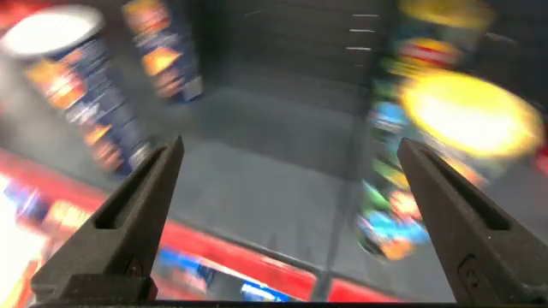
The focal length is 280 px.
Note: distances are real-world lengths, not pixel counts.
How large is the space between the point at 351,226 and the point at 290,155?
135mm

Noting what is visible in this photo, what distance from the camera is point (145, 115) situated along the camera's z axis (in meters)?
0.478

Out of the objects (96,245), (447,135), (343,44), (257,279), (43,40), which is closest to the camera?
(96,245)

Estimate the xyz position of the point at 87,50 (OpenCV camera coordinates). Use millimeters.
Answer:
(-178, -98, 272)

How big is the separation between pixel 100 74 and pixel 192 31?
0.262 m

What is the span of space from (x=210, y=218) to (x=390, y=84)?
1.048 feet

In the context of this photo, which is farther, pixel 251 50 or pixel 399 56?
pixel 251 50

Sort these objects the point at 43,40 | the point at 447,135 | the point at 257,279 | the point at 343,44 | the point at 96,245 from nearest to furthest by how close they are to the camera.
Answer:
the point at 96,245 → the point at 447,135 → the point at 43,40 → the point at 257,279 → the point at 343,44

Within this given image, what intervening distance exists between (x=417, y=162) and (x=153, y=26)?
41.2cm

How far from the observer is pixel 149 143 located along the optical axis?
17.25 inches

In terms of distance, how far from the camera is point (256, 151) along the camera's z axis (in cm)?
43.1

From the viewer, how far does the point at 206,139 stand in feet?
1.464

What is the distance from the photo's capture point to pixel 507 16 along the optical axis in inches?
14.25

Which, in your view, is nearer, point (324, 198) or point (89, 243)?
point (89, 243)

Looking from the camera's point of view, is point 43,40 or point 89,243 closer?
point 89,243

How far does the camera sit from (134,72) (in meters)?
0.558

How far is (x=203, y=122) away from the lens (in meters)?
0.469

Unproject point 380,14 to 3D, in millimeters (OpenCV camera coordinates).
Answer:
(157, -197, 400)

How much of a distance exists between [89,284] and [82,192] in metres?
0.398

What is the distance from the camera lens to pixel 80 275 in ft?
0.203

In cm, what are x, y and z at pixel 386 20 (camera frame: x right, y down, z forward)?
(16.7, -19.0, 40.3)

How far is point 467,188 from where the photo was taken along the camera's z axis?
0.091 meters

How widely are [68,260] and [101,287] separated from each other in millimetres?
14
